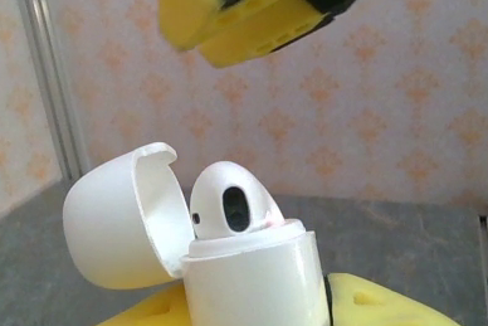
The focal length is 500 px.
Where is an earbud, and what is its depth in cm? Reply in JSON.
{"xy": [230, 203], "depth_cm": 7.3}
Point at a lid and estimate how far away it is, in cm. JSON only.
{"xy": [130, 234], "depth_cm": 6.7}
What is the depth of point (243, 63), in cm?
77.1
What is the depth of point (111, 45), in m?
0.840
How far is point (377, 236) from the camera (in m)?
0.630
